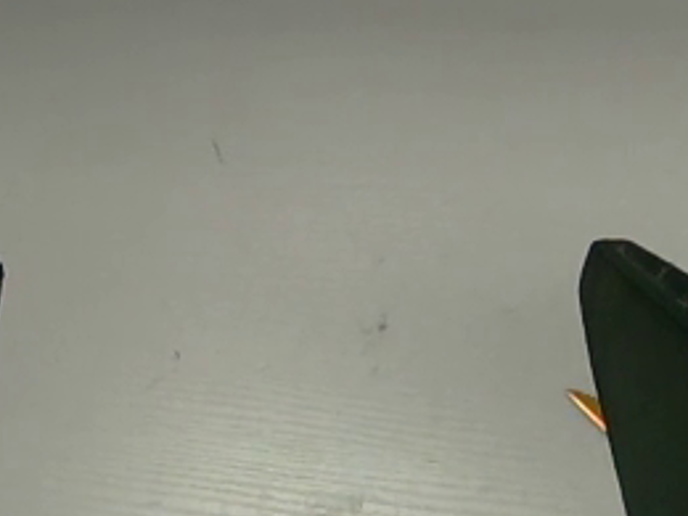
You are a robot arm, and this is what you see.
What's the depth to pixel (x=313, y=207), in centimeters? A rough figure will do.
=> 52 cm
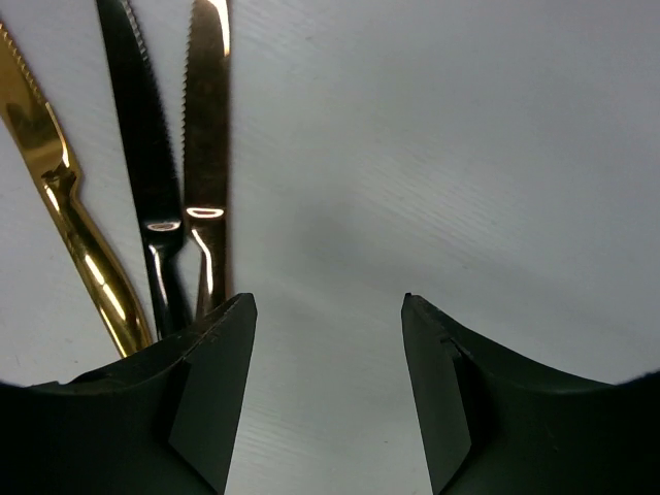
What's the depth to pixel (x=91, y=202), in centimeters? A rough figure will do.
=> 17 cm
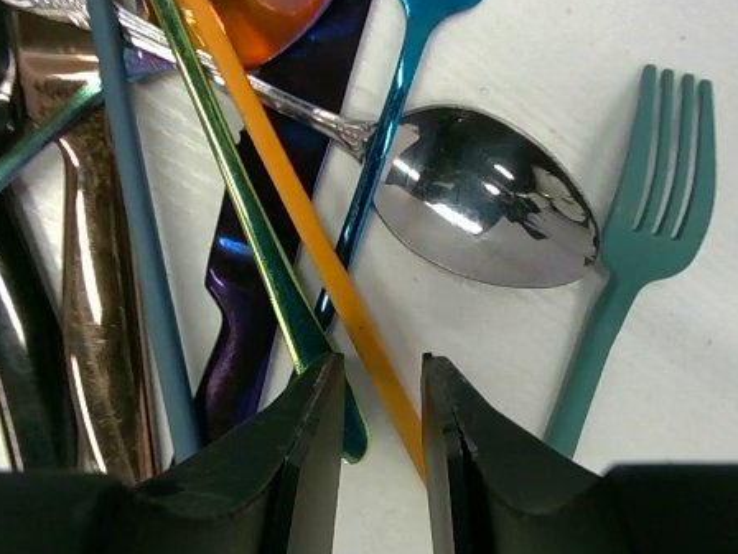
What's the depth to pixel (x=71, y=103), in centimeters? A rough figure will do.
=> 13 cm
